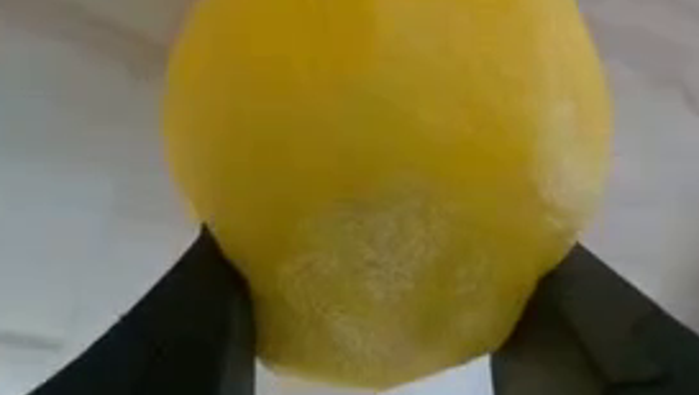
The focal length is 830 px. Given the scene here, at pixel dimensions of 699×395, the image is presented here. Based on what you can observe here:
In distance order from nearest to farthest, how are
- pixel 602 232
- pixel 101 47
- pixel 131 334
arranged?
pixel 131 334 < pixel 101 47 < pixel 602 232

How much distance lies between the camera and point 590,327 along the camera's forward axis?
0.255 feet

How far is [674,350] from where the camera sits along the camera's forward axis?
2.91 inches

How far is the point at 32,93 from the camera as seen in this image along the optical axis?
0.12m

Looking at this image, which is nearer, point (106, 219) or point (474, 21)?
point (474, 21)

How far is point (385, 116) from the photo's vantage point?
0.255ft

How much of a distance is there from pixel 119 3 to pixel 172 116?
29mm

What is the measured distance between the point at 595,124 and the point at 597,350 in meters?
0.03

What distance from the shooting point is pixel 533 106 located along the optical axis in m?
0.08

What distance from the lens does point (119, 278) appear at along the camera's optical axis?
0.458ft

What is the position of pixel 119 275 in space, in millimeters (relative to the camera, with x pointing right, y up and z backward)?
(-39, -13, -139)

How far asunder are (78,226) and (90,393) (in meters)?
0.07

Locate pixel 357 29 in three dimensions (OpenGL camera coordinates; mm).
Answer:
(1, 16, -78)

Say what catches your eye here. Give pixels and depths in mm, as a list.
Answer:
- yellow lemon (385, 132): 78 mm

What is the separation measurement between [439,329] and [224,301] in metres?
0.02

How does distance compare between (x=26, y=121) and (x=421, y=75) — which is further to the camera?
(x=26, y=121)

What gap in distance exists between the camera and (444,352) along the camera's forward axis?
93 mm

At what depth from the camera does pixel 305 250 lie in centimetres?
8.4
